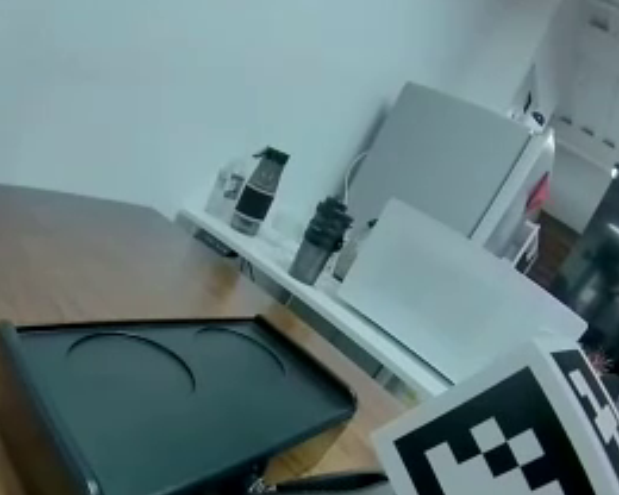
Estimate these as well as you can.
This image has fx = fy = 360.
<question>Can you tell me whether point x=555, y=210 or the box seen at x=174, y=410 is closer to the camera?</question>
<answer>box seen at x=174, y=410</answer>
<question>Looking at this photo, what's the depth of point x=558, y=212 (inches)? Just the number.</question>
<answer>163.9</answer>
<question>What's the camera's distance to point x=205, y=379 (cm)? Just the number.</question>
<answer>22.1</answer>
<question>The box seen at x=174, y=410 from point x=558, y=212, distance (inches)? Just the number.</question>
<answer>197.9</answer>
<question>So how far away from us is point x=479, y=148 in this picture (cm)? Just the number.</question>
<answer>120.7</answer>
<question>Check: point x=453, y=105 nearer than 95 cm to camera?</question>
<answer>no</answer>
